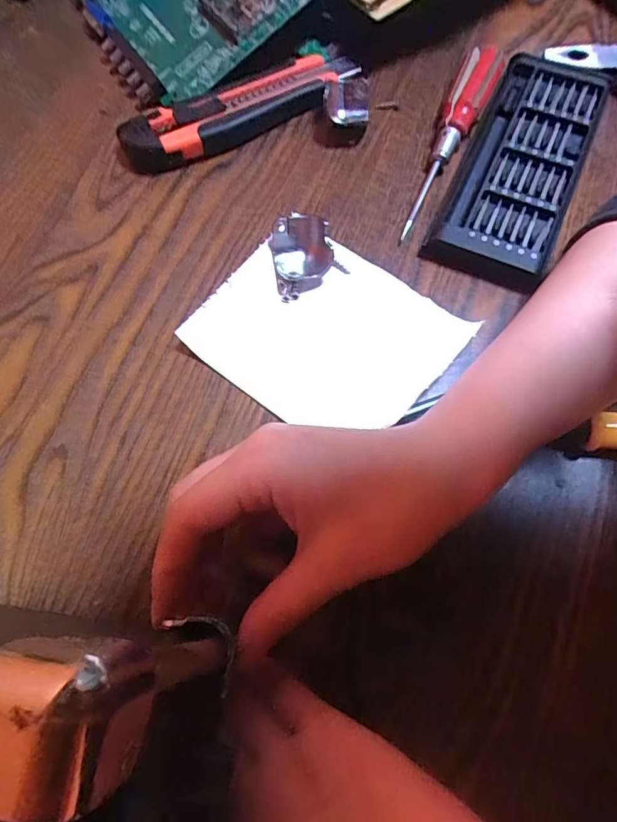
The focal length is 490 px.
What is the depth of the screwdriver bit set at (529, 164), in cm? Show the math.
Edge pixels: (554, 62), (483, 259)
Physical size across the line of sight ≈ 12.7 cm
Size in pixels = √((554 - 483)² + (259 - 62)²) = 209 px
Distance from the camera = focal length × physical size / size in pixels = 490 × 12.7 / 209 = 29.8 cm
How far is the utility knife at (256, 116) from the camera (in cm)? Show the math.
Edge pixels: (118, 140), (367, 84)
Physical size across the line of sight ≈ 16.6 cm
Size in pixels = √((367 - 118)² + (140 - 84)²) = 255 px
Distance from the camera = focal length × physical size / size in pixels = 490 × 16.6 / 255 = 31.9 cm
